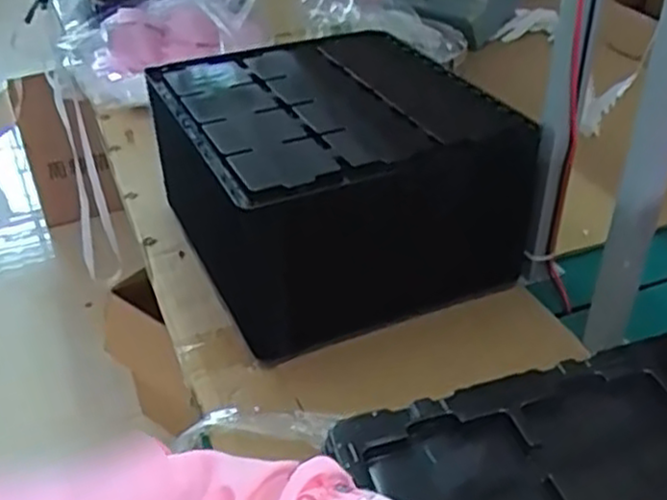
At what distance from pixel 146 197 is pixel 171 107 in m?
0.17

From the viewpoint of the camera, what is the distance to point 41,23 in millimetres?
2670

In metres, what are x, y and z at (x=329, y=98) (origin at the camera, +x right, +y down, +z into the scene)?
(-0.005, -0.176, 0.856)

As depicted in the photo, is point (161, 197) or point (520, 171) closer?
point (520, 171)

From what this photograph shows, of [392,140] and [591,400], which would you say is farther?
[392,140]

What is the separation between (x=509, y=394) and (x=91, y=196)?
6.255 feet

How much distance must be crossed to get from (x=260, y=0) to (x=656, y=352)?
1.32 metres

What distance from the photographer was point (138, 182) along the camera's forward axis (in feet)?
3.51

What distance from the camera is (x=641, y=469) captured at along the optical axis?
0.43 m

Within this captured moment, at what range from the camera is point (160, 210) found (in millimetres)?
1031

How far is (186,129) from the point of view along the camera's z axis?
32.42 inches

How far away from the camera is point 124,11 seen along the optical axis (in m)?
1.50

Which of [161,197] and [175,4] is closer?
[161,197]

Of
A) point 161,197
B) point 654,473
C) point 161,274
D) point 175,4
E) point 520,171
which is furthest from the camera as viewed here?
point 175,4

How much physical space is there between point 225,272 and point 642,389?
0.41 metres

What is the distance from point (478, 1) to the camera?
4.954 feet

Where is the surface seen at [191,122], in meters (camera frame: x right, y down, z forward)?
(-0.160, -0.145, 0.840)

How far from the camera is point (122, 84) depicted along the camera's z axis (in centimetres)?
127.7

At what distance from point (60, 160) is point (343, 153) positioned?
5.097ft

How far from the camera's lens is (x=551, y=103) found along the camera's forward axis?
0.78 meters

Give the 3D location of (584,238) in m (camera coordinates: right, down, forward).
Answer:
(0.335, -0.015, 0.985)

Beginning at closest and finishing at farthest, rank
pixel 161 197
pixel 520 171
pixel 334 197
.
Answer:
pixel 334 197 < pixel 520 171 < pixel 161 197

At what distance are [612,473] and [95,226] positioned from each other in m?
2.10
